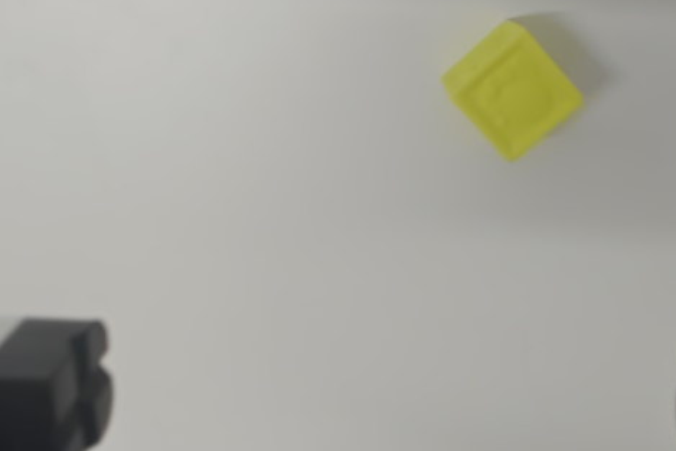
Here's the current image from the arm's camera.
[request] How wide does the hand have to open to take the small yellow cube?
[reply] Around 2.1 in.
[request] How far off is the small yellow cube from whoever took this picture?
[reply] Around 15.7 in.
